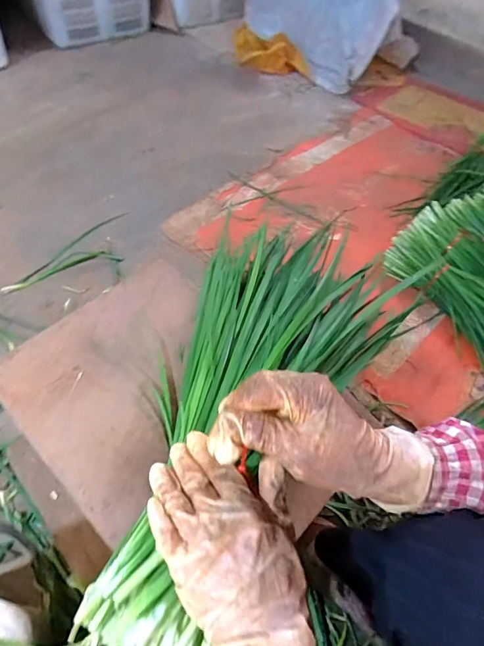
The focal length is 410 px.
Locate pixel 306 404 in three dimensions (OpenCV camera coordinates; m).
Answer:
(0.041, 0.052, 0.258)

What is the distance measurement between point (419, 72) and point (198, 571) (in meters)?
1.68

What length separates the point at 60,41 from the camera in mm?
1443

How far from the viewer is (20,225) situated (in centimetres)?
96.1

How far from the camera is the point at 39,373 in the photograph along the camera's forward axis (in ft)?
1.49

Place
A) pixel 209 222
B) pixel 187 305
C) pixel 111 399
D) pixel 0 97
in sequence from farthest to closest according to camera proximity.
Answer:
1. pixel 0 97
2. pixel 209 222
3. pixel 187 305
4. pixel 111 399

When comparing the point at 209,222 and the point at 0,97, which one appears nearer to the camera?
the point at 209,222

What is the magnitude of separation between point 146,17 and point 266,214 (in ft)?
3.57

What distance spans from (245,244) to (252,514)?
36.9cm

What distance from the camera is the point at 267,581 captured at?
0.867 feet

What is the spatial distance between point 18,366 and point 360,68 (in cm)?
145.7

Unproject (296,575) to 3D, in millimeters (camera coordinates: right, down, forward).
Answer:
(37, 171, 275)

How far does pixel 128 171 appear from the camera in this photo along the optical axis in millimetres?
1120

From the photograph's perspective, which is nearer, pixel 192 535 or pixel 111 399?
pixel 192 535

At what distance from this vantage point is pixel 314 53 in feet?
4.39

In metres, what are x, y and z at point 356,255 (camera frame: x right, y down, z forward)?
(0.285, -0.168, 1.013)

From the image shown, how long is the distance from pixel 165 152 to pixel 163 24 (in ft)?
2.63

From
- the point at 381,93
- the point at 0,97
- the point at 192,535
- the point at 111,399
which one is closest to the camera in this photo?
the point at 192,535

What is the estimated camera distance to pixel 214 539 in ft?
0.89

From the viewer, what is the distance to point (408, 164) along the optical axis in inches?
45.40

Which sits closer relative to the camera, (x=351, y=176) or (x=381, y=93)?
(x=351, y=176)

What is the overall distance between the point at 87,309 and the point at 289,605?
38.6 cm

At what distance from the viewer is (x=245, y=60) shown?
4.745ft
